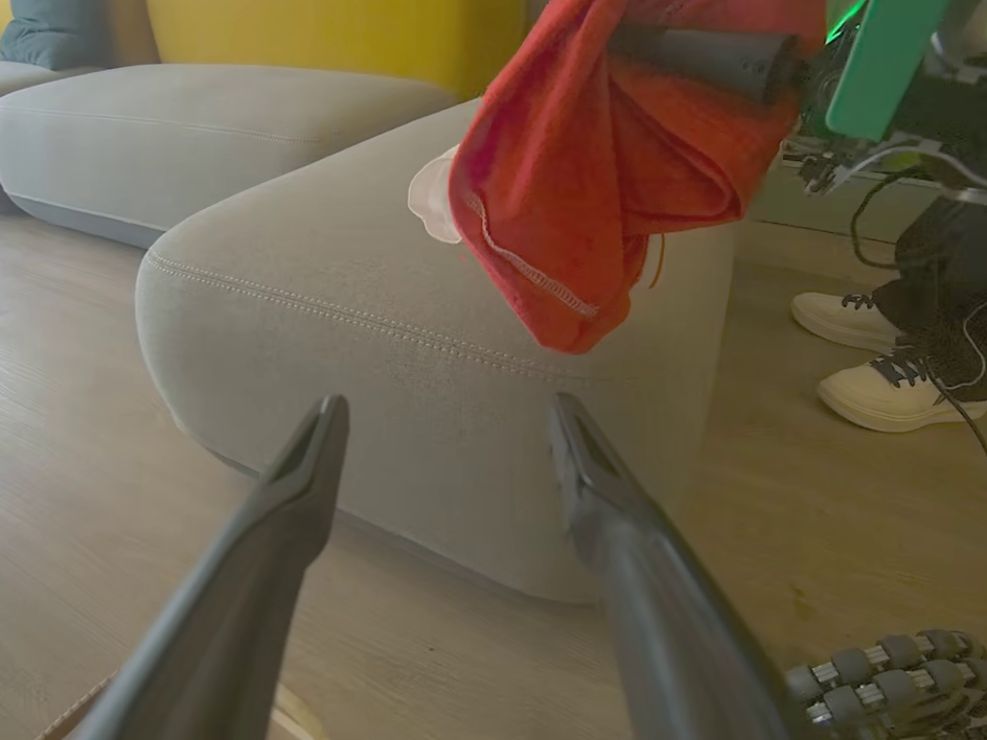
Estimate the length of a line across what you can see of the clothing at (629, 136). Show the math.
Physical span ≈ 11.5 cm
Edge pixels: (505, 67), (748, 203)
Span in the image = √((748 - 505)² + (203 - 67)²) = 278 px
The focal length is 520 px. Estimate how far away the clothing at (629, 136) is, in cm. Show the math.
Depth = focal length · physical span / span in the image = 520 · 11.5 / 278 = 21.5 cm
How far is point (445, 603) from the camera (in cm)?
56.8
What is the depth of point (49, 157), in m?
1.063
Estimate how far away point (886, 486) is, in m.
0.700
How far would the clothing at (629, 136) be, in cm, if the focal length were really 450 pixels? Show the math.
Depth = focal length · physical span / span in the image = 450 · 11.5 / 278 = 18.6 cm
